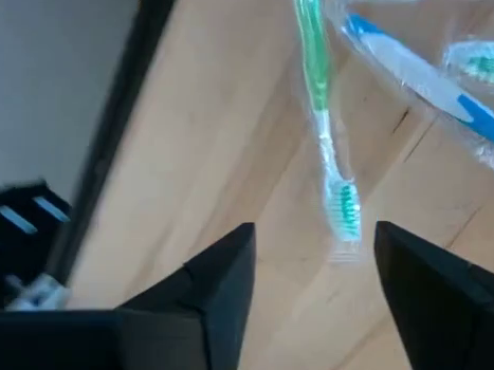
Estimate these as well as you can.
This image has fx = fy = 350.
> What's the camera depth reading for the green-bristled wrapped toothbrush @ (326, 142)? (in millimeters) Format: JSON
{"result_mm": 172}
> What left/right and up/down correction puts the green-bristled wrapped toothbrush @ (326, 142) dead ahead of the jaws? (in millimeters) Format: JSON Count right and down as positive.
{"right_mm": 7, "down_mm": -13}
